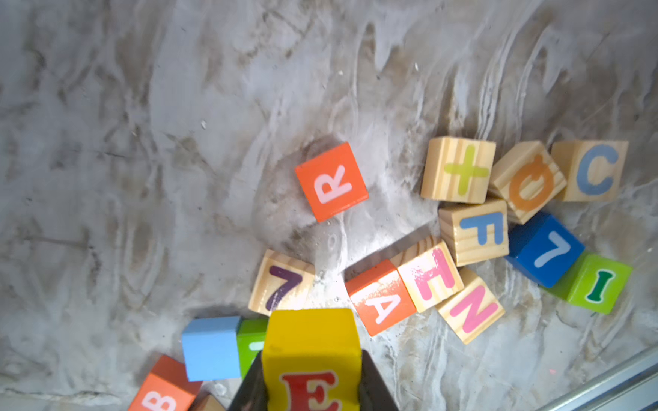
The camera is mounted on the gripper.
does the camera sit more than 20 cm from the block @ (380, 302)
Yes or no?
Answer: no
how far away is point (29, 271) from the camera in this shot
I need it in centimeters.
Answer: Depth: 13.3 cm.
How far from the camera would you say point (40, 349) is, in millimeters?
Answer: Point (40, 349) sits about 139 mm away.
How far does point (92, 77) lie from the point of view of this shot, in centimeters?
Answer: Approximately 12.5 cm.
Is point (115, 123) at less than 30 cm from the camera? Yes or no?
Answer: yes
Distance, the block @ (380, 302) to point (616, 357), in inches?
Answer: Around 7.2 in.
